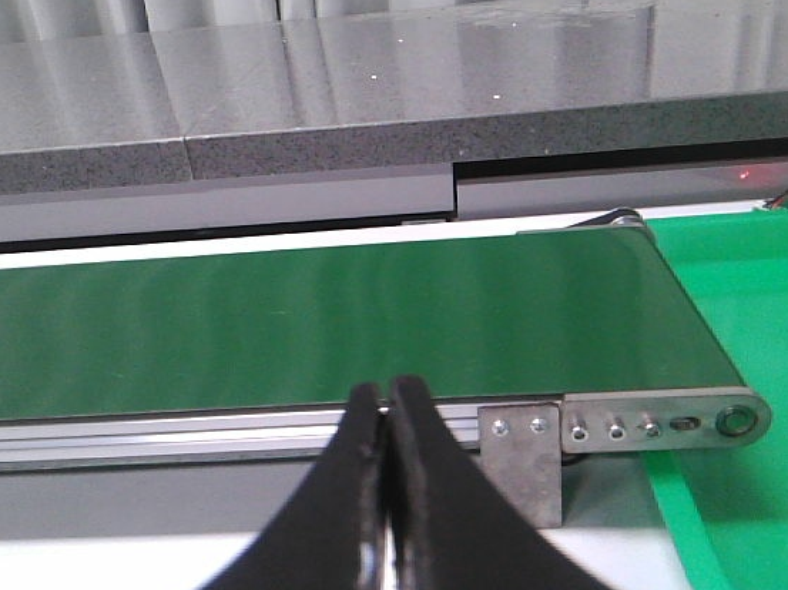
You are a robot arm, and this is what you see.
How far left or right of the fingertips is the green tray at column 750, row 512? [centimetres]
right 15.9 centimetres
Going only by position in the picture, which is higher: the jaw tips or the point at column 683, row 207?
the point at column 683, row 207
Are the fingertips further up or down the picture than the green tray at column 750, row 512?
up
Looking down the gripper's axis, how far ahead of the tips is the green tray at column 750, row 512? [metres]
0.154 metres
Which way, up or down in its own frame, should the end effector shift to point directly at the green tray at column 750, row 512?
down
